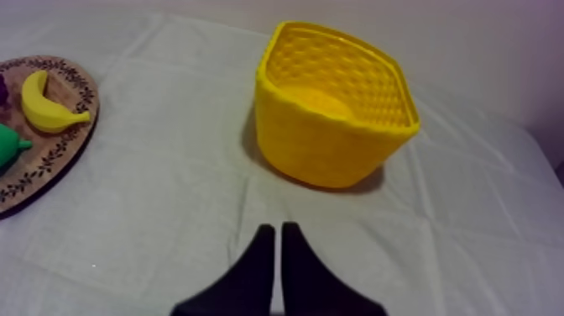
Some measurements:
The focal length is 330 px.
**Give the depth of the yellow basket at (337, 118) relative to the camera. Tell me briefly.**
From where the picture was taken, the yellow basket at (337, 118) is about 28 centimeters away.

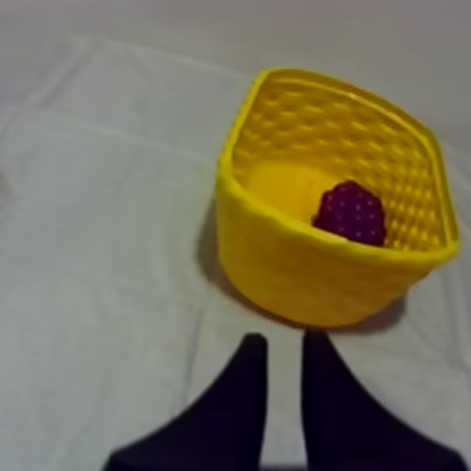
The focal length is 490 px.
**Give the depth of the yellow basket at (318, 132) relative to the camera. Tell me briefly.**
From where the picture was taken, the yellow basket at (318, 132) is about 47 centimeters away.

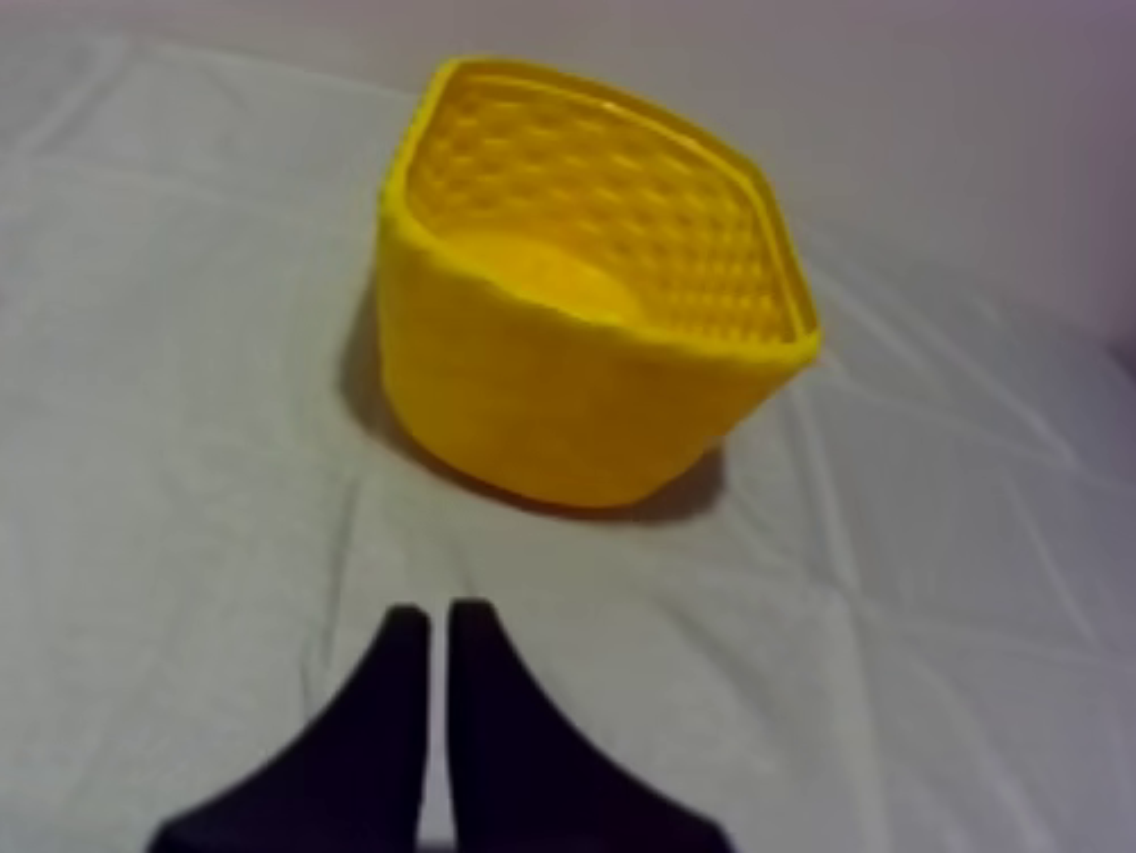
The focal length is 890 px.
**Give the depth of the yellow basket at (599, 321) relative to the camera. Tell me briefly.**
From where the picture was taken, the yellow basket at (599, 321) is about 28 centimeters away.

